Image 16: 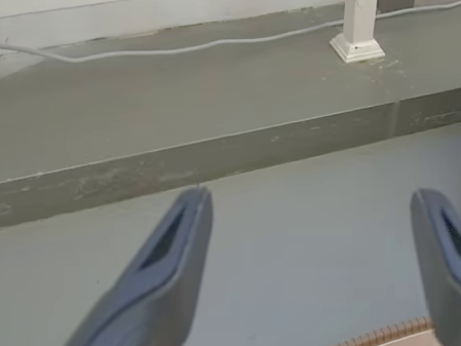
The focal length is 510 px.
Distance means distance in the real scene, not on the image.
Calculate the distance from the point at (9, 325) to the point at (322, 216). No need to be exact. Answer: Approximately 39 centimeters
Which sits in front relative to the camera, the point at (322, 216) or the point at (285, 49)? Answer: The point at (322, 216)
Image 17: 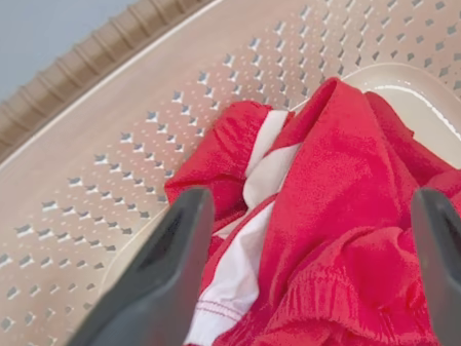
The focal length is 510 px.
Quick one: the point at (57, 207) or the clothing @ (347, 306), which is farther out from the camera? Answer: The point at (57, 207)
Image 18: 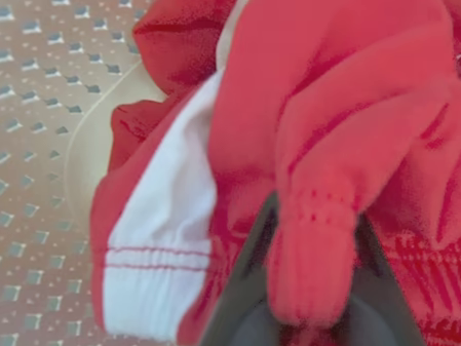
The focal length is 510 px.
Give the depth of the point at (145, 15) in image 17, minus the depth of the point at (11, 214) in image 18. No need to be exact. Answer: -5 centimeters
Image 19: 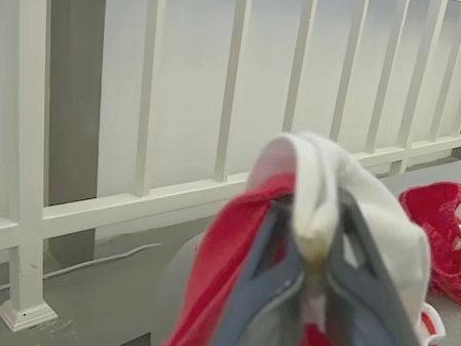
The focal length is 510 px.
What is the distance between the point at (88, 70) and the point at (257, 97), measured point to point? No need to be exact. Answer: Approximately 51 centimeters
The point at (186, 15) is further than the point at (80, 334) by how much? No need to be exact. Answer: Approximately 29 centimeters
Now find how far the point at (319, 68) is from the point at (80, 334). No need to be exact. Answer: Approximately 87 centimeters
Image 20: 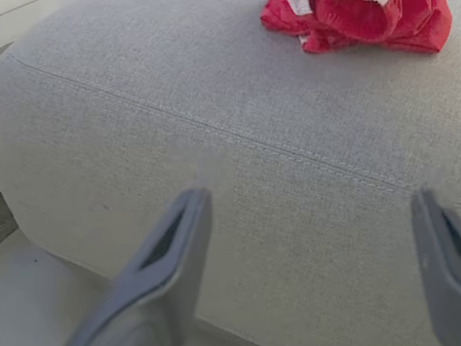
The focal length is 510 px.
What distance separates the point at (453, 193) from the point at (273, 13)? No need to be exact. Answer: Approximately 22 centimeters
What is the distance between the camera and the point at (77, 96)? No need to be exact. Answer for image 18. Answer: Approximately 20 centimeters
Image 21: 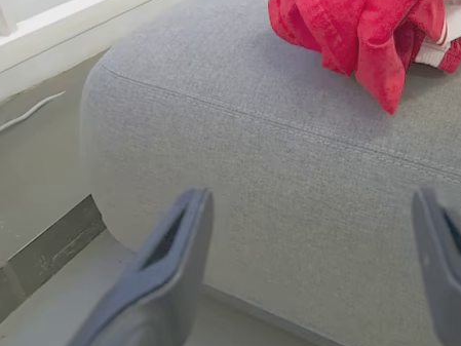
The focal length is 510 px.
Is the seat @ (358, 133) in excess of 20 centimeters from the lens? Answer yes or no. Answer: Yes
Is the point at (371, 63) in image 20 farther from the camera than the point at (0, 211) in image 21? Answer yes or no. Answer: No
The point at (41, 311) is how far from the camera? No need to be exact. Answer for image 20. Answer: Approximately 63 centimeters
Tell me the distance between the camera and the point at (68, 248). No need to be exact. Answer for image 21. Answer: Approximately 71 centimeters
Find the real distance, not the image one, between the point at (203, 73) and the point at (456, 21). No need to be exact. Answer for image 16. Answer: Approximately 47 centimeters
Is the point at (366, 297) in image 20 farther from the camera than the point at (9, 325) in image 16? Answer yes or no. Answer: No
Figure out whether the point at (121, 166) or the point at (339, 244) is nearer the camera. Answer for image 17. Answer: The point at (339, 244)
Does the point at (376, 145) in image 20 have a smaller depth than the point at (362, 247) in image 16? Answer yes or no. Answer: Yes
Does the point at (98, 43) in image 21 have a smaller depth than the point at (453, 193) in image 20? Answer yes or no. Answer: No
